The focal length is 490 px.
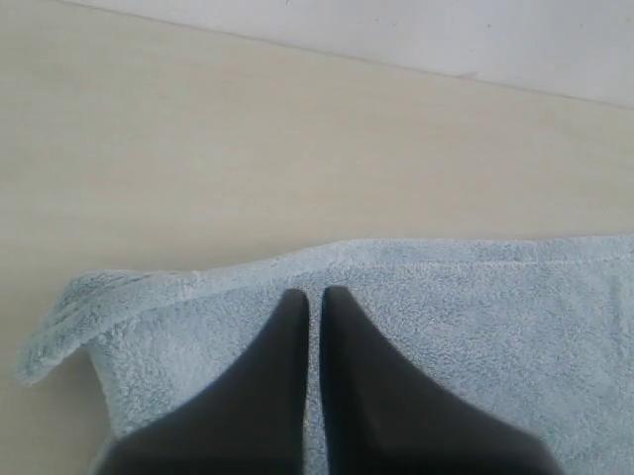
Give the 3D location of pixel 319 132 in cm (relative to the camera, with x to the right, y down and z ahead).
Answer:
(0.4, -7.6, 44.3)

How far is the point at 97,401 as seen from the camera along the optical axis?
0.27 metres

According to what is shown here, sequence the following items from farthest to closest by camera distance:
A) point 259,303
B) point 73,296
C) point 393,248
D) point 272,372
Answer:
point 393,248, point 259,303, point 73,296, point 272,372

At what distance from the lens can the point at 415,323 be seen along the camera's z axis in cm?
34.8

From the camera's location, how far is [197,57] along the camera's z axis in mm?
460

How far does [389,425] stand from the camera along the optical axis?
0.197ft

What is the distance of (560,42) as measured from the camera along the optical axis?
52.9cm

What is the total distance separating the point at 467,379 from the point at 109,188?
282 mm

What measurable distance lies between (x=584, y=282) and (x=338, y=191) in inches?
8.70

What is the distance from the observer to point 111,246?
32.5 centimetres

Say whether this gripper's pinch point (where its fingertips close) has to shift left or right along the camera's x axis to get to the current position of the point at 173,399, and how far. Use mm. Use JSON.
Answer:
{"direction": "left", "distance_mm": 78}

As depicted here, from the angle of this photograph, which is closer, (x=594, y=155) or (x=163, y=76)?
(x=163, y=76)

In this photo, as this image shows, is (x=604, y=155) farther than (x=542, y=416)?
Yes

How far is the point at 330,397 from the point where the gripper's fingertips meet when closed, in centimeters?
2.2

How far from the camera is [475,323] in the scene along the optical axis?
0.36 meters

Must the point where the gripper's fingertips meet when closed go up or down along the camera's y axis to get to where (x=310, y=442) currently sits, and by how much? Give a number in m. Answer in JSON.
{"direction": "down", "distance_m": 0.099}

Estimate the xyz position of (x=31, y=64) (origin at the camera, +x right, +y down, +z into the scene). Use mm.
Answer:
(-231, -123, 401)

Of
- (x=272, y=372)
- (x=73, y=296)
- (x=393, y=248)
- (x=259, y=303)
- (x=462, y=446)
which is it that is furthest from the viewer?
(x=393, y=248)

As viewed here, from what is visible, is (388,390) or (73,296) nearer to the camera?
(388,390)

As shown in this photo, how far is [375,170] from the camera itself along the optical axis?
16.98 inches

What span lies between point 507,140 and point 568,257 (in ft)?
0.47

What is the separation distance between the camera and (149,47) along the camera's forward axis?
45.0 cm

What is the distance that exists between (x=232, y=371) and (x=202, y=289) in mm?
209

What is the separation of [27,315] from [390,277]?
23.9 cm

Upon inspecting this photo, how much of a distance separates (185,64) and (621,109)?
517 mm

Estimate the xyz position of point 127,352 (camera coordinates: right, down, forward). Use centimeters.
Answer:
(-9.7, 7.1, 25.4)

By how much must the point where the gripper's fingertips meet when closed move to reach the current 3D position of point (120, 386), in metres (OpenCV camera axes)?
(-0.098, 0.053, 0.125)
